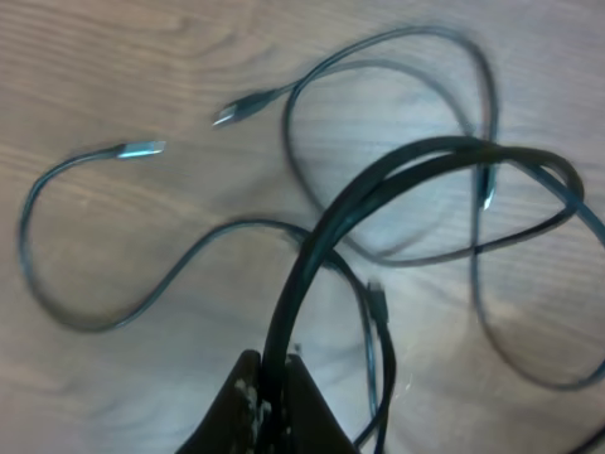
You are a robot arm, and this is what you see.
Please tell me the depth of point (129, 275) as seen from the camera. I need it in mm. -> The camera is 295 mm from point (129, 275).
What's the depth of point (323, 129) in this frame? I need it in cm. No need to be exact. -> Point (323, 129) sits about 29 cm away.
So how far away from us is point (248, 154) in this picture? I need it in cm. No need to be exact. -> Close to 29 cm.
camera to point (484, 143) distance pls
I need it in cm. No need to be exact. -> That's 29 cm.
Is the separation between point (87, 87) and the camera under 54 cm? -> yes
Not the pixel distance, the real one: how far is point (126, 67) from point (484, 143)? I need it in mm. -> Roughly 256 mm.
